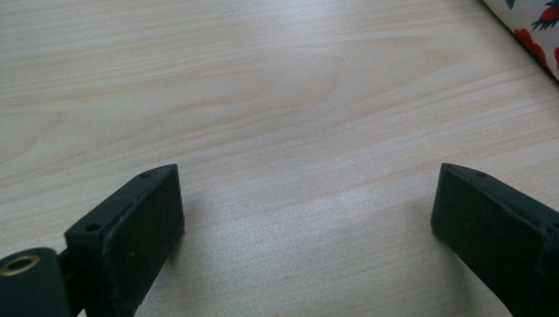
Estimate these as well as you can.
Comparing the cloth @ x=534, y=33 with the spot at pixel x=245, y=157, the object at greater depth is the cloth @ x=534, y=33.
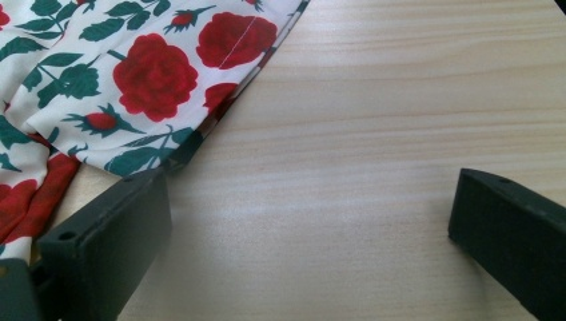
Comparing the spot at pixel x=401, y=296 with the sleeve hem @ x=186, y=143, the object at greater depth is the sleeve hem @ x=186, y=143.
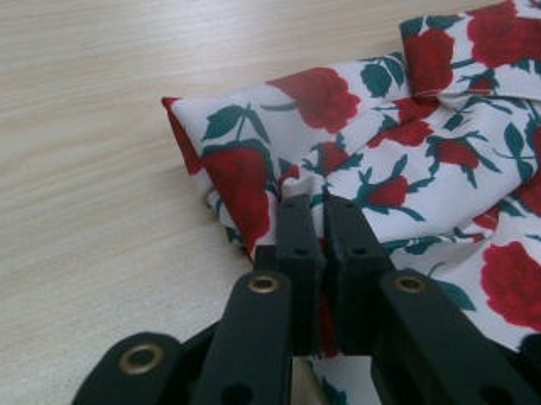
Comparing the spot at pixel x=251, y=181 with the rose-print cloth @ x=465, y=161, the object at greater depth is the rose-print cloth @ x=465, y=161.
